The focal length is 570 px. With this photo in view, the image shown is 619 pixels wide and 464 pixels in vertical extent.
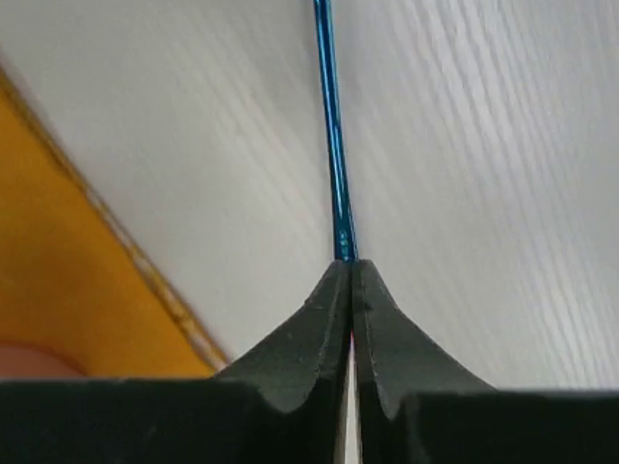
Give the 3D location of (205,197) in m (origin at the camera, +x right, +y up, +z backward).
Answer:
(-0.037, 0.012, -0.206)

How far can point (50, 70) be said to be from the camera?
181 millimetres

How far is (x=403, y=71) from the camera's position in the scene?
0.597ft

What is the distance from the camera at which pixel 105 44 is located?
17.6cm

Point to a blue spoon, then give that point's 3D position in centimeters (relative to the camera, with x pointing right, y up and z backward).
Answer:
(325, 57), at (0.5, 5.5, -17.7)

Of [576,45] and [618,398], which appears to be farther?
[576,45]

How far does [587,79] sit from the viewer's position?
0.184m

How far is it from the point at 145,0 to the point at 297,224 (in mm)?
91

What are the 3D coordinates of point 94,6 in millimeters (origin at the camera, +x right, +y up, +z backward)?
(-64, 67, -170)

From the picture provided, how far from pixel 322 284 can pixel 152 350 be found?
0.458ft

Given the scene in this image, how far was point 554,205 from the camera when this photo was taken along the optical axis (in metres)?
0.211

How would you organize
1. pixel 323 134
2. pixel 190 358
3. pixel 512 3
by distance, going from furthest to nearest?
1. pixel 190 358
2. pixel 323 134
3. pixel 512 3

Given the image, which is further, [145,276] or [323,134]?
[145,276]

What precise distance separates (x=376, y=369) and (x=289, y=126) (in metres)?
0.125

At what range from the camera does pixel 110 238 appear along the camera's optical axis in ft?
0.700

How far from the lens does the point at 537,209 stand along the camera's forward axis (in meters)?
0.212

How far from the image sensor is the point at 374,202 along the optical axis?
0.209m

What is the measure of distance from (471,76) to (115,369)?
0.604ft
